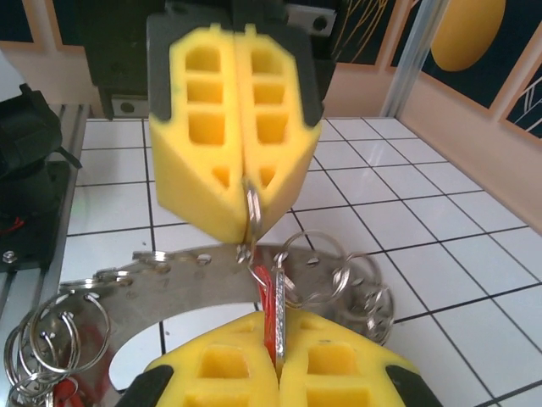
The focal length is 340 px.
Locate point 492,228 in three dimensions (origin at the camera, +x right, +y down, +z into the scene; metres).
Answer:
(0.362, 0.035, 0.542)

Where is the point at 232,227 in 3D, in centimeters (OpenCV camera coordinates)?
(-1.0, 0.6, 9.0)

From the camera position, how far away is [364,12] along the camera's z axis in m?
0.71

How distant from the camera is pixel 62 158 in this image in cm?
51.1

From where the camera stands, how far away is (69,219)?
422 mm

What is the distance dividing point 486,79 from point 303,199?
0.47 m

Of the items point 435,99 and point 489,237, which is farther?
point 435,99

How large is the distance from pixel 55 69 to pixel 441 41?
79.9 centimetres

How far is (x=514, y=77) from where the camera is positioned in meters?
0.61

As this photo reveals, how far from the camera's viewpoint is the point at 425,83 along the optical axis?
31.46 inches

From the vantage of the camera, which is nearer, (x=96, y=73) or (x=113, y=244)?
(x=96, y=73)

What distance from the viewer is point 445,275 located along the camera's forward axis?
44.5 centimetres

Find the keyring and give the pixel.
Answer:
[169, 284]

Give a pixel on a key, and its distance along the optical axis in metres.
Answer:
(273, 324), 0.075 metres

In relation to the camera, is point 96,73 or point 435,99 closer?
point 96,73

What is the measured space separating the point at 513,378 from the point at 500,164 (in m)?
0.44

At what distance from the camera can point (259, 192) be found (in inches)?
3.53

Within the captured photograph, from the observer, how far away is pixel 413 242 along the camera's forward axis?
487 millimetres

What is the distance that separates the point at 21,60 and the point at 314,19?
2.154 ft
